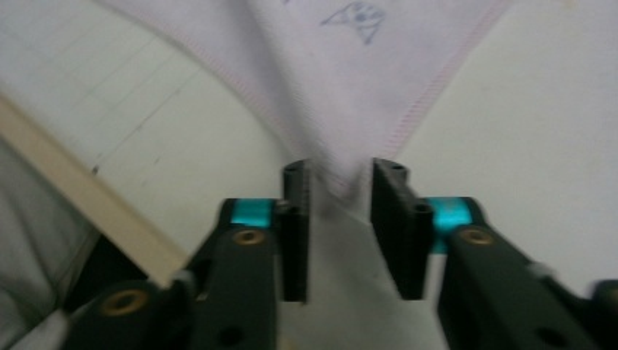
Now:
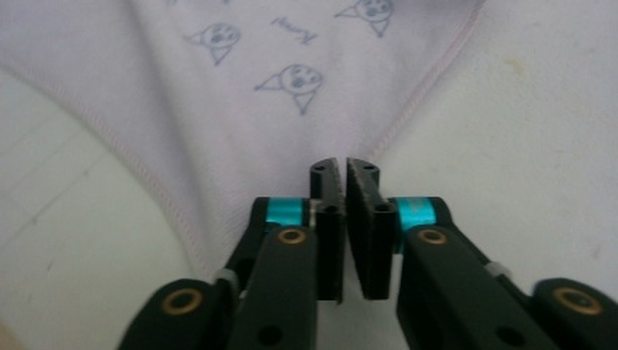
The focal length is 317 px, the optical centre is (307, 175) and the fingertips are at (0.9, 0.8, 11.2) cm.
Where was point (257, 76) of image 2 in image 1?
[323, 12]
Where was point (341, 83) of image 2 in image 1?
[398, 21]
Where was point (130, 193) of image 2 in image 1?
[218, 108]
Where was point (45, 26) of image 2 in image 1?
out of view
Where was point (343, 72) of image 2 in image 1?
[402, 9]
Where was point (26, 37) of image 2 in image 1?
out of view
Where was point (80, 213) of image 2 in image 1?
[177, 123]
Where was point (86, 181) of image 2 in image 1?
[178, 99]
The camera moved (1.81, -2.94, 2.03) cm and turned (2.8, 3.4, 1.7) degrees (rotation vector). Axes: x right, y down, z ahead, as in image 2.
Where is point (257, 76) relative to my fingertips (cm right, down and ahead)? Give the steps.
In image 1: (323, 12)
Lens distortion: small
Without the rotation = (323, 12) rotated by (-2.8, -3.4, -1.7) degrees = (300, 31)
Disparity in y = 31 - 76 = -45 px
Pixels from centre = 31 - 175 = -144 px
Depth = (focal length * move down - pixels from centre * move ahead) / disparity = (317 * (-2.94) - (-144) * 2.03) / (-45) = (-931.98 - (-292.32)) / (-45) = -639.66 / (-45) = 14.2 cm
Right of the camera = (x - centre x) * depth / focal length = (257 - 307) * 14.2 / 317 = -2.2 cm
Down from the camera = (y - centre y) * depth / focal length = (76 - 175) * 14.2 / 317 = -4.4 cm
Offset = (right, down, depth) - fingertips = (-2.2, -4.4, 14.2) - (0.9, 0.8, 11.2) = (-3.1, -5.2, 3.0) cm
Is that point where the fingertips would close? no
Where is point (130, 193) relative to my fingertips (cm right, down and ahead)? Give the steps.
In image 1: (218, 108)
Lens distortion: small
Without the rotation = (218, 108) rotated by (-2.8, -3.4, -1.7) degrees = (196, 126)
Disparity in y = 126 - 193 = -67 px
Pixels from centre = 126 - 175 = -49 px
Depth = (focal length * move down - pixels from centre * move ahead) / disparity = (317 * (-2.94) - (-49) * 2.03) / (-67) = (-931.98 - (-99.47)) / (-67) = -832.51 / (-67) = 12.4 cm
Right of the camera = (x - centre x) * depth / focal length = (130 - 307) * 12.4 / 317 = -6.9 cm
Down from the camera = (y - centre y) * depth / focal length = (193 - 175) * 12.4 / 317 = 0.7 cm
Offset = (right, down, depth) - fingertips = (-6.9, 0.7, 12.4) - (0.9, 0.8, 11.2) = (-7.8, -0.1, 1.2) cm
Is that point where the fingertips would close? no
